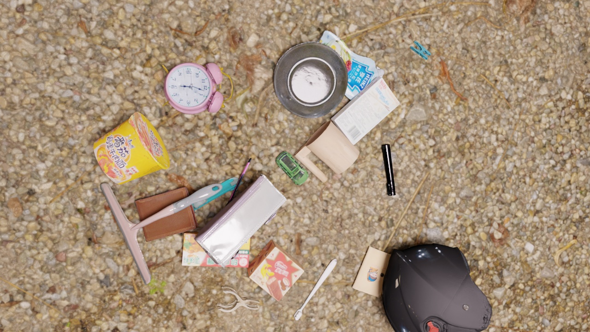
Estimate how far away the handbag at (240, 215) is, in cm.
93.4
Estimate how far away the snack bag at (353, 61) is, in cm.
102.7
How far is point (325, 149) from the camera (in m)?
0.97
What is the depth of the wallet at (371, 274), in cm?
107.8
